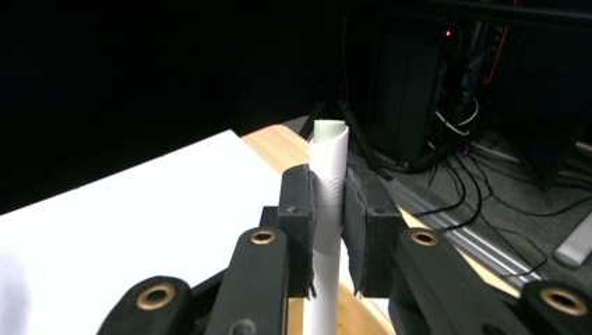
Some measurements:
Does the white tube at <328, 189> sit beyond the 20 cm mark from the camera?

Nope

Are the camera and point <235, 205> separated by more than 20 cm?

Yep

What is the distance between the camera and point <539, 184>?

116.3 cm

quick q: point <437, 272> under 2 cm from the cam?

Nope

Point <381, 286> is how far from the camera?

7.5 cm

So how far is point <437, 272> from the white tube at <328, 189>?

4.0 cm

For my depth test, please say which of point <567, 150> and point <307, 124> is the farther object.

Point <307, 124>

